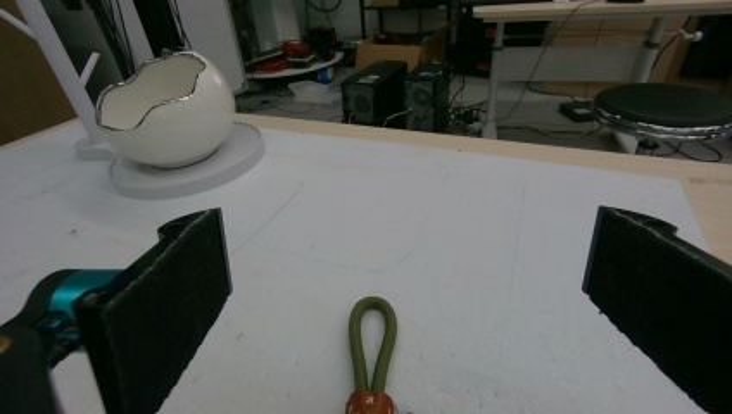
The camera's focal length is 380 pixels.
**Check whether the distance from the camera to the spot at pixel (553,97) is below 200 inches. Answer in JSON.**
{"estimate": true}

**Check whether the distance from the camera to the spot at pixel (442,38) is below 64 inches. Answer in JSON.**
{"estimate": false}

**Check whether the distance from the camera to the spot at pixel (625,157) is below 30 inches. Answer in JSON.**
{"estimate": true}

**Check whether the distance from the camera to the spot at pixel (244,25) is below 200 inches. Answer in JSON.**
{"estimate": true}

